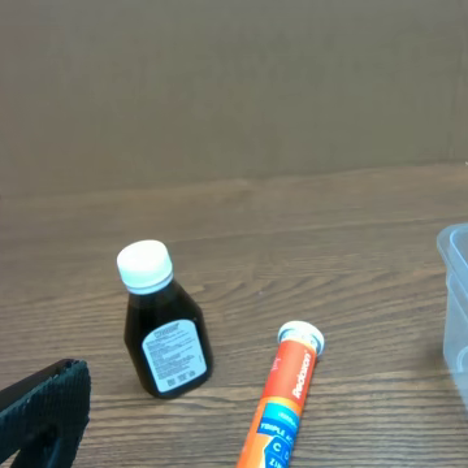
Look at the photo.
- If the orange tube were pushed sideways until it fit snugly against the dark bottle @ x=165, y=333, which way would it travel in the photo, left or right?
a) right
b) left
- b
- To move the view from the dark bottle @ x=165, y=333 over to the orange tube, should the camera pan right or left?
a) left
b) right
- b
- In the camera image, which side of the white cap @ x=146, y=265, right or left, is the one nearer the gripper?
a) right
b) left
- a
